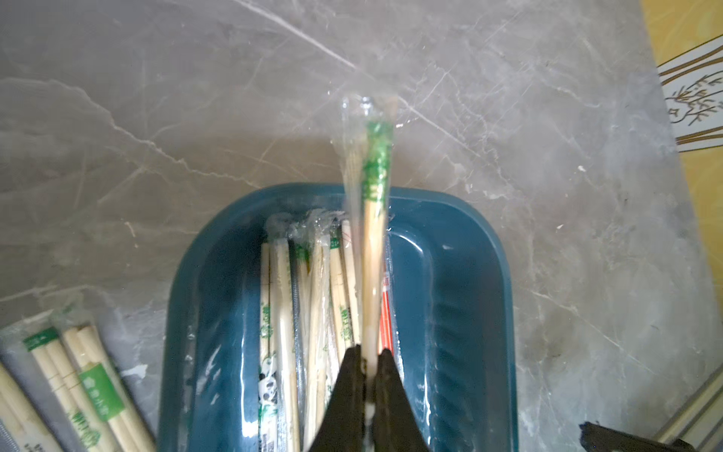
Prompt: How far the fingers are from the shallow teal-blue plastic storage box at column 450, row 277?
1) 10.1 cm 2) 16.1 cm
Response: 1

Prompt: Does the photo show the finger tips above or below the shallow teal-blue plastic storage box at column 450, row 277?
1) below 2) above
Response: 1

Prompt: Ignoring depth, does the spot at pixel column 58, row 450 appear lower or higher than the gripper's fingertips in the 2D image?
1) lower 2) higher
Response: 1

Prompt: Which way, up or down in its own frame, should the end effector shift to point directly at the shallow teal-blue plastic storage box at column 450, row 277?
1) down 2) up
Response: 1

